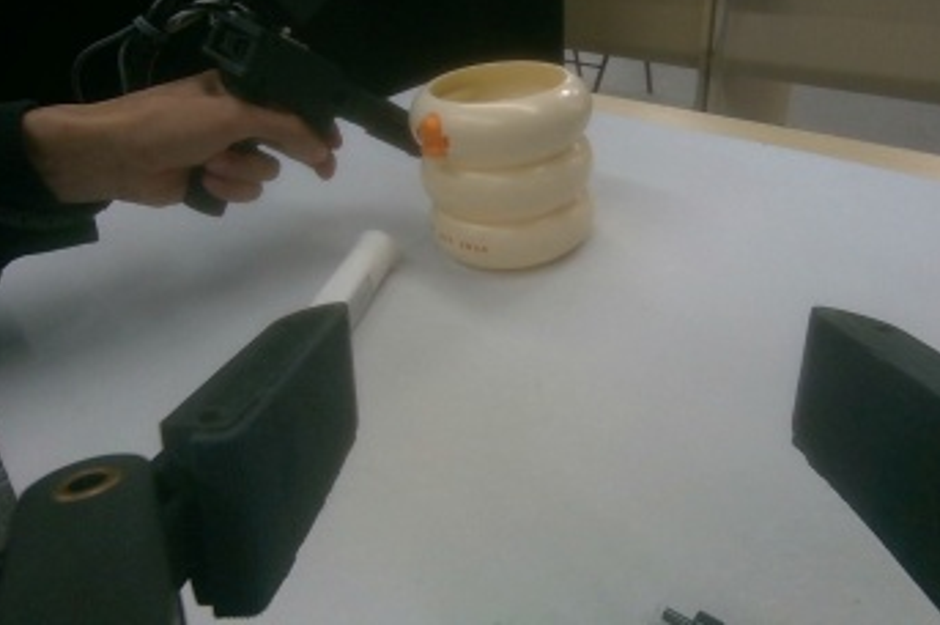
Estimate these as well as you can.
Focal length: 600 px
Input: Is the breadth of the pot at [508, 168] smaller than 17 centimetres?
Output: yes
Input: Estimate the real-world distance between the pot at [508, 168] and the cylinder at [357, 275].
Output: roughly 10.2 centimetres
